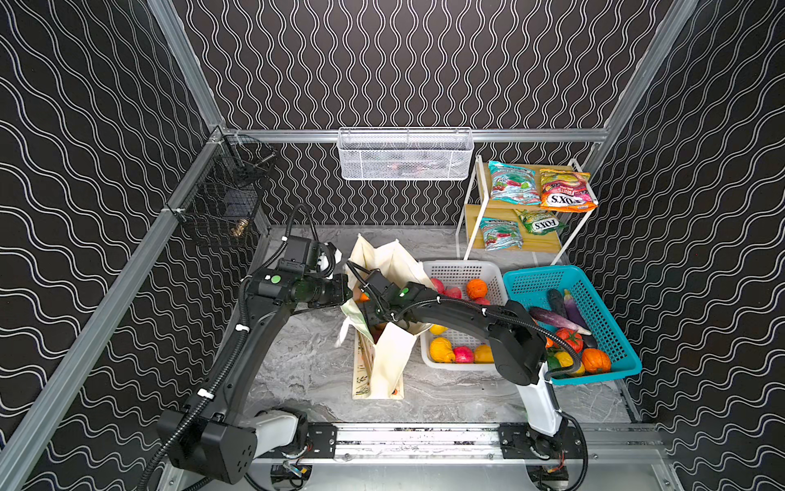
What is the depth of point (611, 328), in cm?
85.5
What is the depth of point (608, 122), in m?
0.923
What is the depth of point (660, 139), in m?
0.772
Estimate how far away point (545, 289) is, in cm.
102.3
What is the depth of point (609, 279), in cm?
94.8
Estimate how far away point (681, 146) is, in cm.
71.0
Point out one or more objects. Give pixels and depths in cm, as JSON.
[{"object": "small green red snack bag", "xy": [497, 233], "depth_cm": 93.3}, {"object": "orange Fox's candy bag", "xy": [561, 190], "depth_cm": 80.6}, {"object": "green Fox's candy bag", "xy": [538, 222], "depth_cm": 97.8}, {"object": "dark green cucumber", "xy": [558, 303], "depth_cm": 97.4}, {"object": "aluminium base rail", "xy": [355, 443], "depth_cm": 77.1}, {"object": "yellow bumpy lemon", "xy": [440, 350], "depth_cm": 84.7}]
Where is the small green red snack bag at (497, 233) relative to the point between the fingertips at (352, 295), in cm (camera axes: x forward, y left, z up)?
17.5, -42.1, 16.7
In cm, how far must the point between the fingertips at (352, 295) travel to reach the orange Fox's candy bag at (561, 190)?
61.0
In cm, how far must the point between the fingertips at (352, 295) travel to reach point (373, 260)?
12.7
